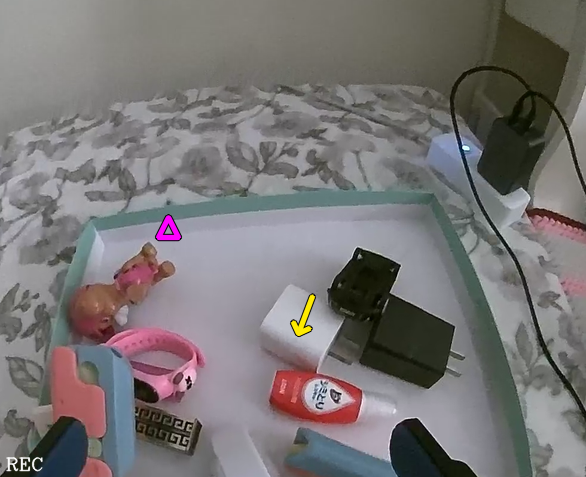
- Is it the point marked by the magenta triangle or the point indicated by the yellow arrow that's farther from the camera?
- When the point marked by the magenta triangle and the point indicated by the yellow arrow are compared by camera distance, the farther is the point marked by the magenta triangle.
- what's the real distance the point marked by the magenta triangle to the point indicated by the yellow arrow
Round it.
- The point indicated by the yellow arrow lies at a distance from the point marked by the magenta triangle of about 15cm.
